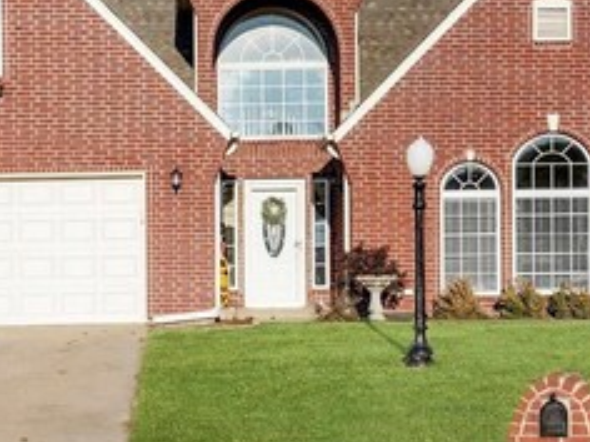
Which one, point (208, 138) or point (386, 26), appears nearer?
point (208, 138)

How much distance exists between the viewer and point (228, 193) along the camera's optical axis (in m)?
27.6

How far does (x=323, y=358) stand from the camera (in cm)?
1900

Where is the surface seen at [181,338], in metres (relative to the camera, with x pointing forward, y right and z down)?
(21.50, -1.55, 1.60)

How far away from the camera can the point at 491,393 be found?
54.1 feet

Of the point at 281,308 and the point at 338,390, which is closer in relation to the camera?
the point at 338,390

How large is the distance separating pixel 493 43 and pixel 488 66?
1.25ft

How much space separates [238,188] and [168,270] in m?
3.90

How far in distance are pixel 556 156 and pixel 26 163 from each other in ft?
28.5

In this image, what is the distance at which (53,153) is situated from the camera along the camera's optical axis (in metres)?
24.2

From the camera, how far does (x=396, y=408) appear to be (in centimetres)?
1572

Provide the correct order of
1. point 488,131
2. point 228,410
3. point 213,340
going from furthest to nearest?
point 488,131
point 213,340
point 228,410

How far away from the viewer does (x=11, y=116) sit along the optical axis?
24.1 meters

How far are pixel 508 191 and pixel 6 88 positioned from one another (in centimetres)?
835

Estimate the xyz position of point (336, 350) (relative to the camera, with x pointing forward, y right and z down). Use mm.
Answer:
(19695, 509, 1611)

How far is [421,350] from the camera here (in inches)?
722

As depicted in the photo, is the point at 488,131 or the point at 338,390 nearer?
the point at 338,390

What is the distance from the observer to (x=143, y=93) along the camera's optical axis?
79.6ft

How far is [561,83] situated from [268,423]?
12644 mm

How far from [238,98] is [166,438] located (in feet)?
45.6

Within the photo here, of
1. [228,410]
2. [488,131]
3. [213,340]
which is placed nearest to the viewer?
[228,410]

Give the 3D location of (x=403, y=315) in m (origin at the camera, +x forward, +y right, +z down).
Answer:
(25.31, 1.73, 1.51)

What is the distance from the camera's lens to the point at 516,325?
904 inches
